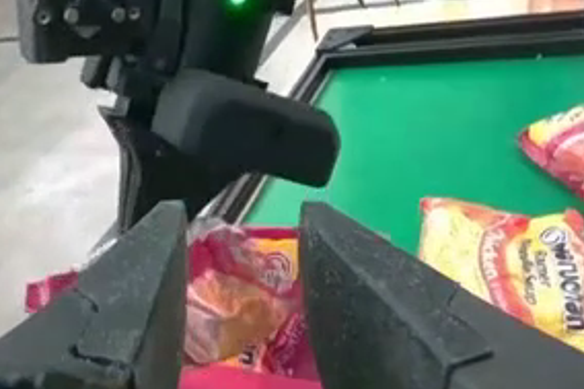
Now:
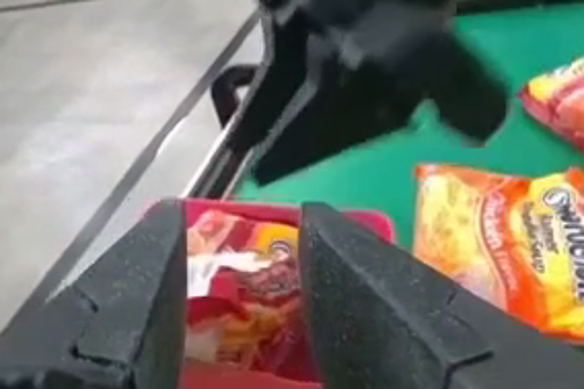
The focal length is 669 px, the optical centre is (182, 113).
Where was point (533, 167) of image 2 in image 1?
[532, 207]
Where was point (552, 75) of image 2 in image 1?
[550, 121]
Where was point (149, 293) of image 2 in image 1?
on the gripper
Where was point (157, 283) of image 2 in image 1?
on the gripper
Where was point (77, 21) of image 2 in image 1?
hidden
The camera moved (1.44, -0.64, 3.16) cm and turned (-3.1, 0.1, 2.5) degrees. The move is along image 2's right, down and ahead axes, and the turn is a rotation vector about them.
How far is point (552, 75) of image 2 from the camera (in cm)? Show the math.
Same point in image 1: (550, 121)
Lens distortion: small
Without the rotation = (550, 121) rotated by (3.1, -0.1, -2.5) degrees = (548, 69)
Disparity in y = 69 - 75 = -6 px, too small to triangulate
Depth by eye ≈ 52.1 cm
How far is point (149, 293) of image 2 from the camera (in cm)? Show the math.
Same point in image 1: it moves with the camera, so can't triangulate
Depth by eye ≈ 7.2 cm
